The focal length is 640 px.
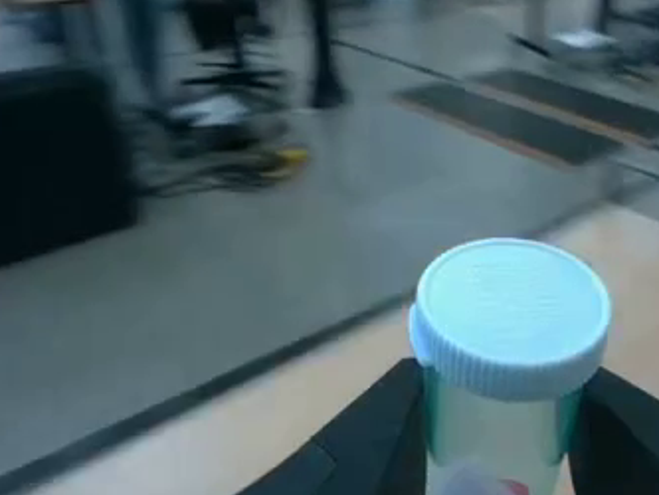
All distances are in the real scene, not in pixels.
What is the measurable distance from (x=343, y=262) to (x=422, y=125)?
1.355 m

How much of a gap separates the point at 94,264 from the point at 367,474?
2.475 meters

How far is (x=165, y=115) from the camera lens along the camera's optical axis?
332.2cm

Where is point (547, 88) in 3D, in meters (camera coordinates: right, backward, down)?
(1.316, -3.759, -0.968)

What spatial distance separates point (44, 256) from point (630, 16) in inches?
142.81

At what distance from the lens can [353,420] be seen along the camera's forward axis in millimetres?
81

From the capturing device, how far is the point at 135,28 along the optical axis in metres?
3.154

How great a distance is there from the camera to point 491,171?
282.6 cm

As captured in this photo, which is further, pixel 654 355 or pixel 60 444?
pixel 60 444

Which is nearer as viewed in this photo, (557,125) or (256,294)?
(256,294)

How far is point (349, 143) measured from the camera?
3226 mm

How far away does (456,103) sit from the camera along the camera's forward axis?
11.869 feet

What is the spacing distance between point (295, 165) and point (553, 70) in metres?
2.050

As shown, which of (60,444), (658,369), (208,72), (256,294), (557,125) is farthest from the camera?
(208,72)

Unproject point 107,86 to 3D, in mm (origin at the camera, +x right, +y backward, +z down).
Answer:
(-764, -2443, -566)

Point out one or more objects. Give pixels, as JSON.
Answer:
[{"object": "clear medicine bottle", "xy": [497, 432]}]

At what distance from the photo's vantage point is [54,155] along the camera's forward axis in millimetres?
2402

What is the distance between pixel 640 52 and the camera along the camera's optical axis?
3814mm
